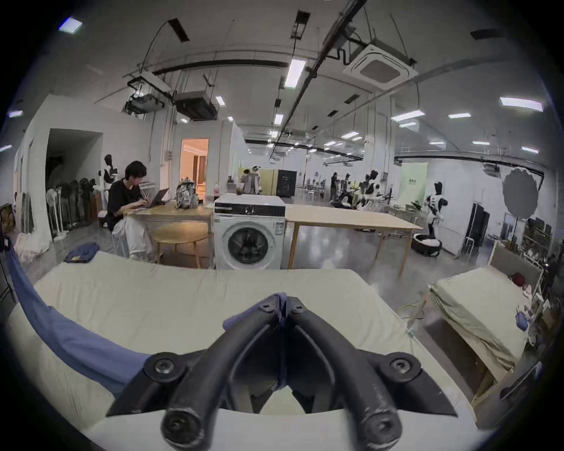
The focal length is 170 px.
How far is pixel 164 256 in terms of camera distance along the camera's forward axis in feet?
6.089

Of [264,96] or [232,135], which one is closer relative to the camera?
[232,135]

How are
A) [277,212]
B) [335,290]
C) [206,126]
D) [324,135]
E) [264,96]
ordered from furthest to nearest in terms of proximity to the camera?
[324,135] > [264,96] > [206,126] > [277,212] > [335,290]

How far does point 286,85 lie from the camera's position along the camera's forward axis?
315.0 cm

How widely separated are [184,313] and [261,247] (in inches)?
37.85

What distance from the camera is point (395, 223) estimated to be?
65.00 inches

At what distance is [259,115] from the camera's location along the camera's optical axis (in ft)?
23.414

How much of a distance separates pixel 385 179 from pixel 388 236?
304.0 centimetres

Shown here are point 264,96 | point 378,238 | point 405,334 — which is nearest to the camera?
point 405,334

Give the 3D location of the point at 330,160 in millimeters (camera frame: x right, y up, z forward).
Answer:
(2296, 3086, 7327)

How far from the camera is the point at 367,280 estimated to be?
1.873m

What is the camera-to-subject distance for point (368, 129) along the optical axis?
5.412 m

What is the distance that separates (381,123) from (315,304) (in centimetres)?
717.5

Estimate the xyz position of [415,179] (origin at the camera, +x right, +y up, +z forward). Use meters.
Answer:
(3.708, 1.266, 3.543)

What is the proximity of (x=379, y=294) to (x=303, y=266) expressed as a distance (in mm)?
1061

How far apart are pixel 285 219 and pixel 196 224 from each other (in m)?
1.154

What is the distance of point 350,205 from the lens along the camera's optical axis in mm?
6099

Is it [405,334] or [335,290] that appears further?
[335,290]

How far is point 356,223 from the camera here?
1.480m

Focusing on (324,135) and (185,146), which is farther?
(324,135)

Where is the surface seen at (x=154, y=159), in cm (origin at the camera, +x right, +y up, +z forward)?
(-445.3, 229.0, 441.3)

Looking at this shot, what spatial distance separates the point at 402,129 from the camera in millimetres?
5278

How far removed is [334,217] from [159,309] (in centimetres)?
154.6
